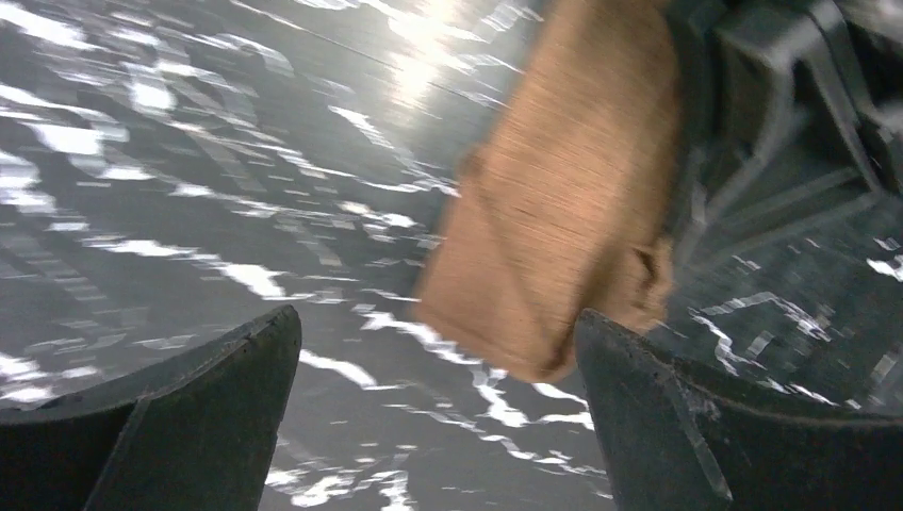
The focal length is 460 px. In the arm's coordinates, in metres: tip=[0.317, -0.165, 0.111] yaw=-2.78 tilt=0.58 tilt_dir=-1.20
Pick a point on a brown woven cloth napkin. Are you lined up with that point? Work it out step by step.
Brown woven cloth napkin: at (553, 249)
Going straight down, the gripper lands at: (438, 253)
Offset right in the image ≈ 0.054 m
Offset up in the image ≈ 0.001 m
Image right, in the arm's axes = (cos(yaw), sin(yaw)) = (cos(-2.78), sin(-2.78)) = (-0.935, -0.354)
Image up, in the arm's axes = (-sin(yaw), cos(yaw)) = (0.354, -0.935)
Move = offset right × image right + offset up × image up = 0.054 × (-0.935, -0.354) + 0.001 × (0.354, -0.935) = (-0.050, -0.020) m
New position = tip + move = (0.317, -0.165) + (-0.050, -0.020) = (0.267, -0.185) m
Length of the move = √((-0.050)² + (-0.020)²) = 0.054 m
Lined up (within 0.02 m)? 0.054 ≥ 0.02, so no
